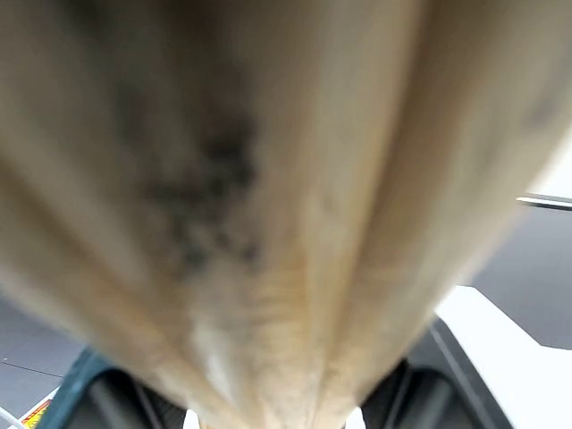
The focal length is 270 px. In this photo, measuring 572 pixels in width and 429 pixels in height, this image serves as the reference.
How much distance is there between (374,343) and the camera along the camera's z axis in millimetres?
67

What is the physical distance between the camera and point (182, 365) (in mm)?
68

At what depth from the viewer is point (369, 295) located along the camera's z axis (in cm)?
8.2

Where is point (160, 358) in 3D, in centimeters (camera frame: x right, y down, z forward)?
(-2.8, 3.0, 6.4)

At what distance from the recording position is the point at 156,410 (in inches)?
2.41

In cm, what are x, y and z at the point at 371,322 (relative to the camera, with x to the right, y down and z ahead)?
(2.4, 2.4, 6.9)

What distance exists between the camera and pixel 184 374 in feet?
0.221

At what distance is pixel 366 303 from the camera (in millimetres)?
78

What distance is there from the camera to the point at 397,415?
6.1cm

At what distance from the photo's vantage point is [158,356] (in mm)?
65

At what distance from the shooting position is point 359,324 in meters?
0.073

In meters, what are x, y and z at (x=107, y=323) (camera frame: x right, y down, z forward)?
(-0.046, 0.026, 0.075)
